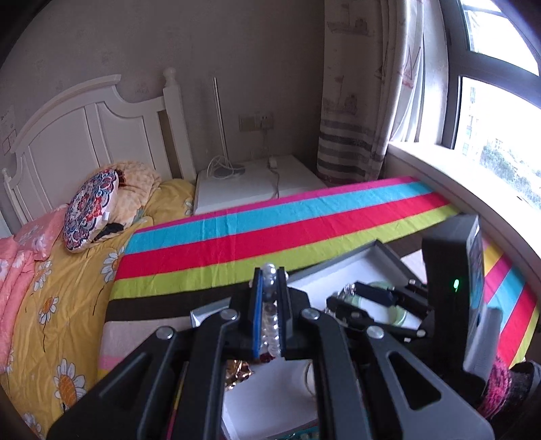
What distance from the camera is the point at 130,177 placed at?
2.556 feet

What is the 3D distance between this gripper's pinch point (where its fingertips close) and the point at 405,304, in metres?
0.145

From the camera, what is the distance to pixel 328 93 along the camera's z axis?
729mm

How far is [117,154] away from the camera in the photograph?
2.664 ft

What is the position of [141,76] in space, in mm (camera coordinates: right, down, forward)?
(-607, -695, 663)

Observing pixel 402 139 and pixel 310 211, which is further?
pixel 402 139

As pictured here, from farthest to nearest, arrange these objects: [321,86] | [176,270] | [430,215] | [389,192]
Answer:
[321,86] > [389,192] > [430,215] > [176,270]

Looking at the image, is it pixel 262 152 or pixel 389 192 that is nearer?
pixel 389 192

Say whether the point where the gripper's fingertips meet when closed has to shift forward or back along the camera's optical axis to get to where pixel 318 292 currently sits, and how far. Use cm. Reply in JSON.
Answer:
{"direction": "forward", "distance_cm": 13.9}

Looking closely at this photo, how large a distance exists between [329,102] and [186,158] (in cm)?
71.4

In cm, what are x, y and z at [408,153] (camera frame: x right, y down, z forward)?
(46.2, -22.9, 55.4)

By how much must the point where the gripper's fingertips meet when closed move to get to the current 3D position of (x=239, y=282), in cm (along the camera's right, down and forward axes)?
(-4.5, 5.3, 16.9)

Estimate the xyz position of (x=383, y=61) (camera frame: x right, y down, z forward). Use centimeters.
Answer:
(40.4, -57.3, 48.7)

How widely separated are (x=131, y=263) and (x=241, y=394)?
31.0 centimetres

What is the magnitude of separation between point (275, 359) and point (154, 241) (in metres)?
0.327

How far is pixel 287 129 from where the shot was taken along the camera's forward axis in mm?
1035

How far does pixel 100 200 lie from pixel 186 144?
0.493 meters

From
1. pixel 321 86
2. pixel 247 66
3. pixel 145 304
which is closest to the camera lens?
pixel 145 304

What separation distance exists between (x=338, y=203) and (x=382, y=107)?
0.413m

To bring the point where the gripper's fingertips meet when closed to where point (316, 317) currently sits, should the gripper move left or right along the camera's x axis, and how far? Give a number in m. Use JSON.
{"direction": "right", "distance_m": 0.018}

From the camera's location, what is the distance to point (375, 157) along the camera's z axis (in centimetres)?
63.5

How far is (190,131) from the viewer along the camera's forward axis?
908 mm

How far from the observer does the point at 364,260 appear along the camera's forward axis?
307 millimetres

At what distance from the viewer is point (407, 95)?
49.3 centimetres

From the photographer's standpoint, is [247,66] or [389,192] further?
[247,66]

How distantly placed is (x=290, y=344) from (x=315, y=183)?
32.11 inches

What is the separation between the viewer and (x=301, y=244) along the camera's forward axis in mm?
352
